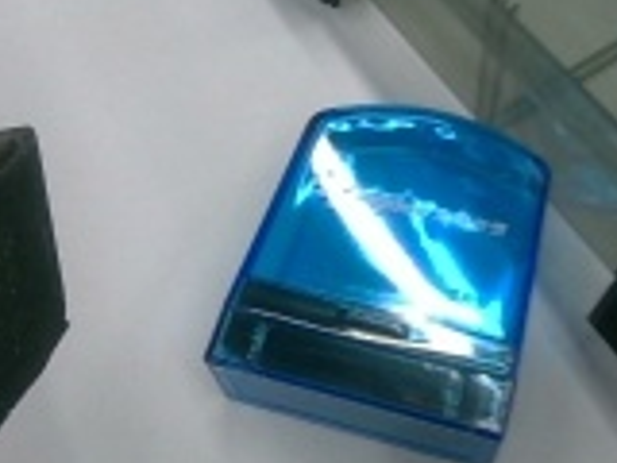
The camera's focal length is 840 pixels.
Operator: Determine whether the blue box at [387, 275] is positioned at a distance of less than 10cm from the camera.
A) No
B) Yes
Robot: A
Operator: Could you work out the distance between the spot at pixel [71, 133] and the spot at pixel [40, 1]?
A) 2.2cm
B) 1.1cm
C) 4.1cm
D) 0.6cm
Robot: C
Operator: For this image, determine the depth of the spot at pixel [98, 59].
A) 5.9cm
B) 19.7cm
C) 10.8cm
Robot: B
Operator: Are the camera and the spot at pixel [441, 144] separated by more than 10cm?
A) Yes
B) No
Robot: A
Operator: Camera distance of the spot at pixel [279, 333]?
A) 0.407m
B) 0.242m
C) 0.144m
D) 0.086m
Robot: C
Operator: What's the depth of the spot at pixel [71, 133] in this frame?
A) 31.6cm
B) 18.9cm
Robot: B
